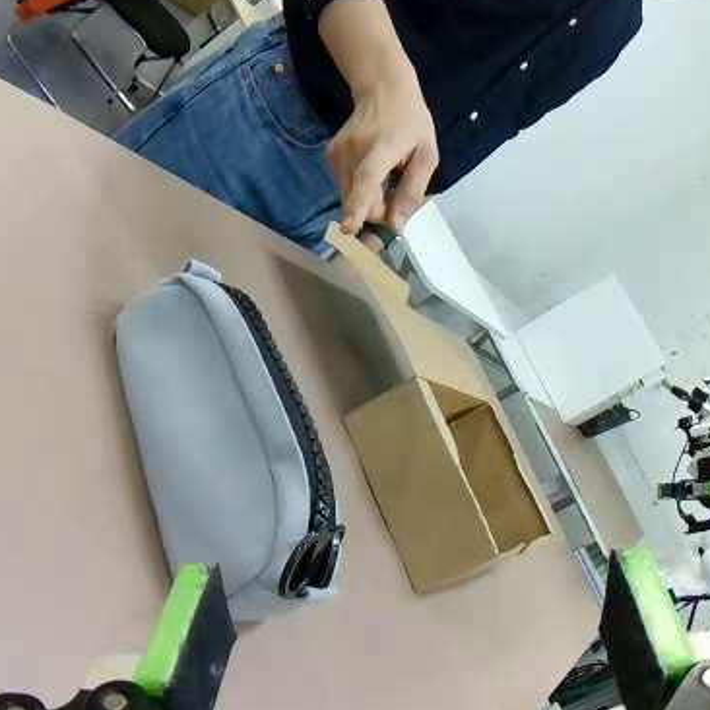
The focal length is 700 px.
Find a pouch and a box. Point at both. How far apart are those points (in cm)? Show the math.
Pouch: pixel (212, 443), depth ≈ 37.2 cm
Box: pixel (423, 491), depth ≈ 61.9 cm
Gap across the image ≈ 15.4 cm
Depth gap = 61.9 − 37.2 = 24.7 cm
Straight-line distance = √(gap across the image² + depth gap²) = √(15.4² + 24.7²) = 29.1 cm
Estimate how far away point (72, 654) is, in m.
0.283
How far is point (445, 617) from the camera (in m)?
0.627
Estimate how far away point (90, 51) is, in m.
2.303
